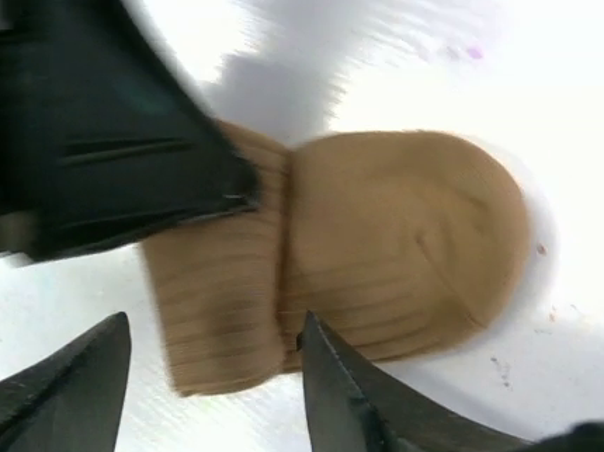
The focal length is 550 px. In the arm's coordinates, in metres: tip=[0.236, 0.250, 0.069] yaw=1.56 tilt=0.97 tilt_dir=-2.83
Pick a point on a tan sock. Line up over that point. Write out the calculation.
Tan sock: at (398, 229)
Where the gripper would land: (265, 320)
Gap right in the image ≈ 0.041 m
Gap up in the image ≈ 0.030 m
Image right, in the arm's axes = (cos(yaw), sin(yaw)) = (cos(1.56), sin(1.56)) = (0.011, 1.000)
Image up, in the arm's axes = (-sin(yaw), cos(yaw)) = (-1.000, 0.011)
Move = gap right × image right + gap up × image up = 0.041 × (0.011, 1.000) + 0.030 × (-1.000, 0.011) = (-0.030, 0.041) m
Target = tip + move = (0.236, 0.250) + (-0.030, 0.041) = (0.206, 0.291) m
Length of the move = √((-0.030)² + 0.041²) = 0.051 m
Lined up already (within 0.02 m)? 0.051 ≥ 0.02, so no
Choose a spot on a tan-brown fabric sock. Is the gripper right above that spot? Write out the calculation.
Tan-brown fabric sock: at (214, 268)
Where the gripper would land: (265, 320)
Gap right in the image ≈ -0.014 m
Gap up in the image ≈ 0.017 m
Image right, in the arm's axes = (cos(yaw), sin(yaw)) = (cos(1.56), sin(1.56)) = (0.011, 1.000)
Image up, in the arm's axes = (-sin(yaw), cos(yaw)) = (-1.000, 0.011)
Move = gap right × image right + gap up × image up = -0.014 × (0.011, 1.000) + 0.017 × (-1.000, 0.011) = (-0.017, -0.014) m
Target = tip + move = (0.236, 0.250) + (-0.017, -0.014) = (0.219, 0.236) m
Length of the move = √((-0.017)² + (-0.014)²) = 0.022 m
Lined up (within 0.02 m)? 0.022 ≥ 0.02, so no
